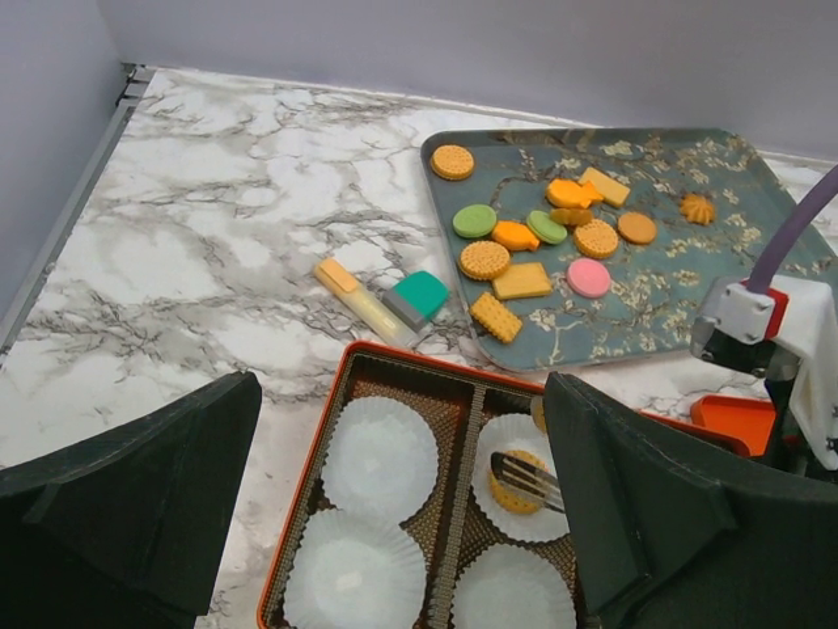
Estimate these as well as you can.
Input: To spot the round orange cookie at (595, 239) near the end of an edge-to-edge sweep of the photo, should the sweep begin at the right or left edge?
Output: Left.
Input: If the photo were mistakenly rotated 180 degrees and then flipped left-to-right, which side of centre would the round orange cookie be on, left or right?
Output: Right.
